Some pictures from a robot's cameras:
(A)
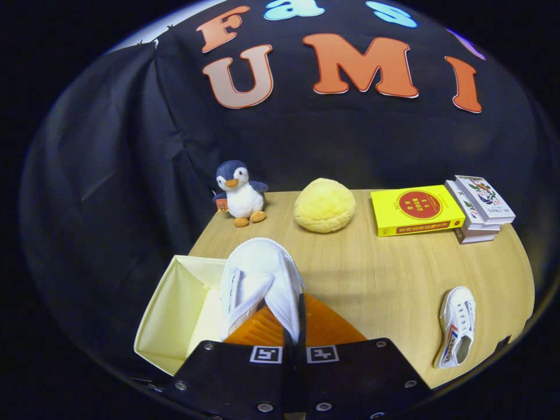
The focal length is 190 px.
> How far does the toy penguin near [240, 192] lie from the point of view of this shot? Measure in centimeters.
58.2
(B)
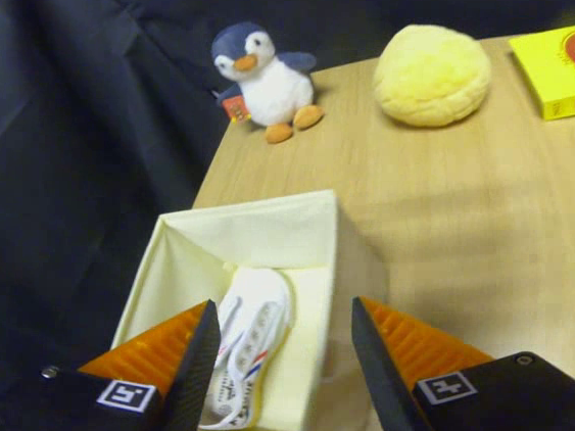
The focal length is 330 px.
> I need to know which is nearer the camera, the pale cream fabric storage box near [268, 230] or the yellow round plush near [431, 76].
pale cream fabric storage box
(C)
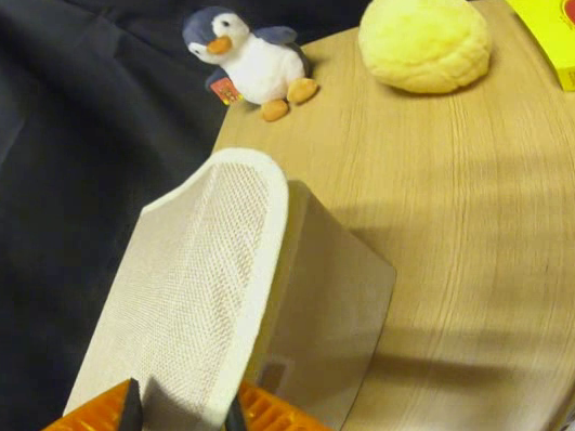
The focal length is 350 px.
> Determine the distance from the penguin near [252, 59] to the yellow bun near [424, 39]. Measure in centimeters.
28.1
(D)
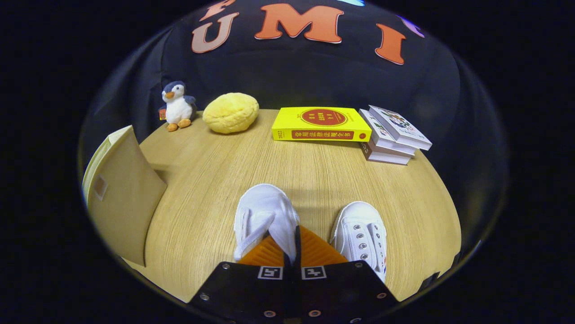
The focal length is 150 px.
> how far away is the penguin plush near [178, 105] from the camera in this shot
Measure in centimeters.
38.1
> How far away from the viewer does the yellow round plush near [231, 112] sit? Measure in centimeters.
34.6
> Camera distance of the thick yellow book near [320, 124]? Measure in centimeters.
35.9
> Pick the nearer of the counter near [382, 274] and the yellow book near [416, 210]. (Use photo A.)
counter
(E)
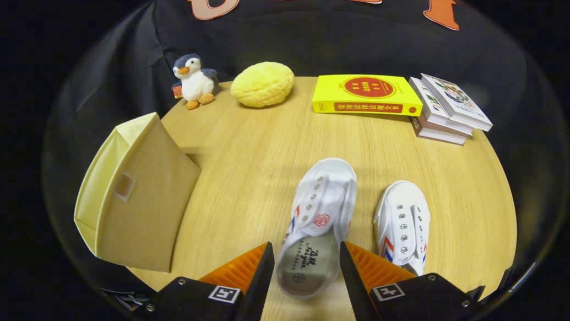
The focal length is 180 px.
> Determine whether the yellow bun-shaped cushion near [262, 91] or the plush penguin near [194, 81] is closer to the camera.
yellow bun-shaped cushion
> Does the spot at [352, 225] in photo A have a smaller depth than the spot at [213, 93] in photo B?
Yes
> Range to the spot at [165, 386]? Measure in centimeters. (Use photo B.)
9.1
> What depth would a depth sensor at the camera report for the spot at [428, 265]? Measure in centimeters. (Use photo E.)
16.8
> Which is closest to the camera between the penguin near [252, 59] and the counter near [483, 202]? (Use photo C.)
counter
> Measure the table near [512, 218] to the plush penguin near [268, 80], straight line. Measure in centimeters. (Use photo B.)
42.1
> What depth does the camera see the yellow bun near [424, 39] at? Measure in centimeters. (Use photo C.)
32.6
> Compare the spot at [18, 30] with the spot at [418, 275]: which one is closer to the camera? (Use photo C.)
spot at [418, 275]
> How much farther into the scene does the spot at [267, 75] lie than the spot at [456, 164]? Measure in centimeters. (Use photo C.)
16.2
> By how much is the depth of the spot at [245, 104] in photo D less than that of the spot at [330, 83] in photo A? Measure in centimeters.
13.5
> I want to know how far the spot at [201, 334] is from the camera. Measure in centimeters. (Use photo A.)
31.4
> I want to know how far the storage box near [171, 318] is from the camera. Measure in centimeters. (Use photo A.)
28.9
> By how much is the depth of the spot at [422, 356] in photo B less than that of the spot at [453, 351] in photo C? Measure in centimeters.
17.0
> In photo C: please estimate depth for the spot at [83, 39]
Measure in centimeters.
68.2
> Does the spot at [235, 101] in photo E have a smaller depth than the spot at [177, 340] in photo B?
No
